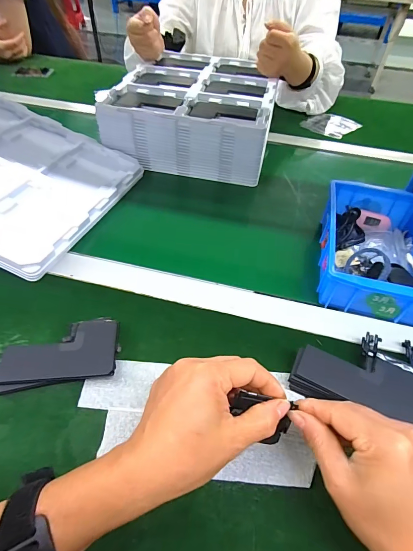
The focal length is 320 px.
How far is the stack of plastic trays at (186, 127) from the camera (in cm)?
65.3
